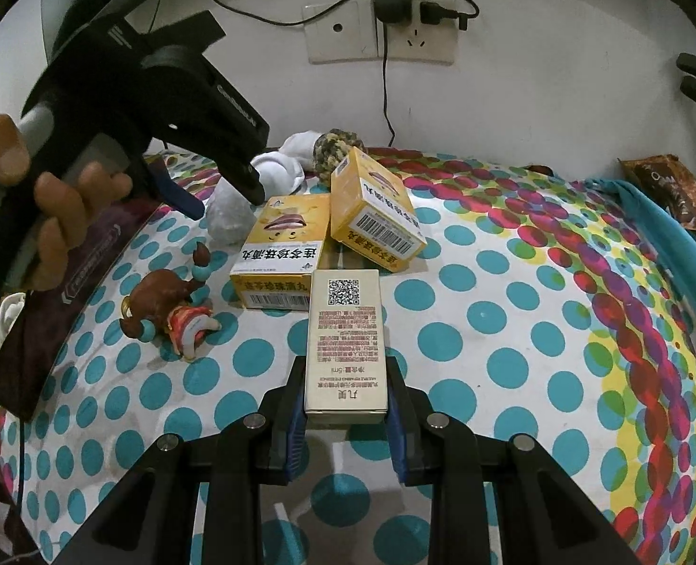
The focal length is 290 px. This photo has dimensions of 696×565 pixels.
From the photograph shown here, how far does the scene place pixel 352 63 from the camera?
0.266 meters

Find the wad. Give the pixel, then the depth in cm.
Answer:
(227, 216), 20.3 cm

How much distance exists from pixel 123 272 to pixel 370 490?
272 mm

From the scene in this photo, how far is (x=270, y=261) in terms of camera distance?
0.508ft

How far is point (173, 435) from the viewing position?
6.3 centimetres

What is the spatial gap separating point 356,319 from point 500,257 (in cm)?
14.0

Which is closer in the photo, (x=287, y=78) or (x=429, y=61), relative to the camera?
(x=429, y=61)

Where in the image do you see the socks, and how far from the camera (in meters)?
(291, 163), 0.242 meters

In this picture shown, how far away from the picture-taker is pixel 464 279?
180 millimetres

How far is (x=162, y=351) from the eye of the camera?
0.520 feet

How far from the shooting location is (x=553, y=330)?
146mm

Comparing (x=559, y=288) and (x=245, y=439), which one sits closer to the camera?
(x=245, y=439)

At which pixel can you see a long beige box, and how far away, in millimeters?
[346,330], 105 millimeters

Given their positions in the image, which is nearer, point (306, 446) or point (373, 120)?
point (306, 446)

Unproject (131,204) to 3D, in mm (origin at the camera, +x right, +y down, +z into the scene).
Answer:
(-231, -85, 241)

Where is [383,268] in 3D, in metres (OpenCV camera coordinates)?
(0.023, -0.009, 0.193)

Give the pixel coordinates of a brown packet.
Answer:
(668, 192)

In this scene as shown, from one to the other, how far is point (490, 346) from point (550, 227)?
0.150 meters

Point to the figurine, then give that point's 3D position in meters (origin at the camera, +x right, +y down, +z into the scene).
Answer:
(170, 306), at (-0.099, 0.013, 0.141)

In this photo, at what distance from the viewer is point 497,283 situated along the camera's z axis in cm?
17.6

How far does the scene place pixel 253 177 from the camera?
0.568 ft

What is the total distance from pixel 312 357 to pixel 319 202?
124 mm
